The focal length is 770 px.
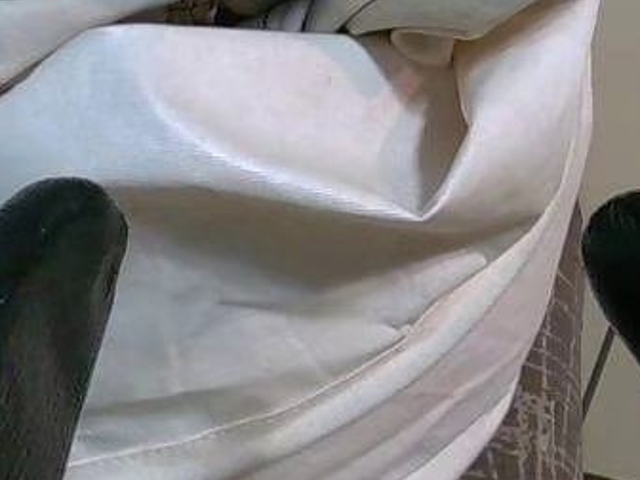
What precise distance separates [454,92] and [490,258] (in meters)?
0.052

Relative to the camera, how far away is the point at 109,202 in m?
0.101

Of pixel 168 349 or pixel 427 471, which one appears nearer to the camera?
pixel 168 349

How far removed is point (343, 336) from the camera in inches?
8.30

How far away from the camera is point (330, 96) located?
183 mm

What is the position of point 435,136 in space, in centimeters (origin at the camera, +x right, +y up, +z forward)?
(2.9, 2.6, 19.4)

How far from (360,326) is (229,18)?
0.089 m

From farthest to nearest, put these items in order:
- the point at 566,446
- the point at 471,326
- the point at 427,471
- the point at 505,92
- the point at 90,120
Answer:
the point at 566,446 > the point at 427,471 > the point at 471,326 > the point at 505,92 > the point at 90,120

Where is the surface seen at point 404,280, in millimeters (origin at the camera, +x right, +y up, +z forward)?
(22, -10, 202)

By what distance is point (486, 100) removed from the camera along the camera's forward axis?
0.624 feet

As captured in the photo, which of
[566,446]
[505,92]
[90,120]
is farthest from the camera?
[566,446]

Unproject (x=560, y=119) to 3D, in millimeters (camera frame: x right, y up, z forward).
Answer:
(64, 32, 203)

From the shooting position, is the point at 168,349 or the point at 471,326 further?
the point at 471,326

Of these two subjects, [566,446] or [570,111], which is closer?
[570,111]

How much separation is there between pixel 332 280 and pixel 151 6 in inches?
3.07

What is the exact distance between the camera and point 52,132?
0.496 ft

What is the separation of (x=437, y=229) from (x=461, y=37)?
4.9 centimetres

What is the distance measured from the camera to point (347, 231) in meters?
0.170

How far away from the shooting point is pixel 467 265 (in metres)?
0.216

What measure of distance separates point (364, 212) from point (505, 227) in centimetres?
5.9

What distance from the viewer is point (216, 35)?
0.170 m

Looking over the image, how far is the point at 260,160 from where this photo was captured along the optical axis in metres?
0.157
